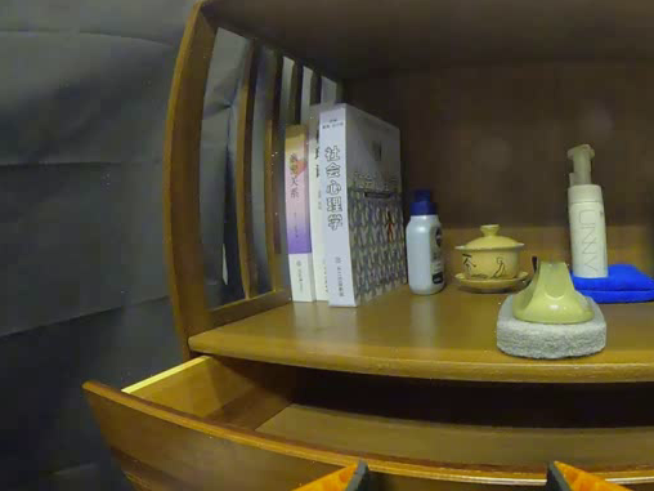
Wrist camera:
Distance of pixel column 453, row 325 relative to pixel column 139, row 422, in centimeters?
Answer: ~25.8 cm
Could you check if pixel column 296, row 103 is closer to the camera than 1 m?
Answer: Yes
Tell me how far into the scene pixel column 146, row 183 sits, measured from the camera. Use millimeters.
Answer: ~970 mm
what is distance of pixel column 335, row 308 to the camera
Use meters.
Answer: ~0.453 m
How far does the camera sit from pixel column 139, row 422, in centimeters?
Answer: ~20.0 cm
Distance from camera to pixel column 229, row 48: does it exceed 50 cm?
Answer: Yes
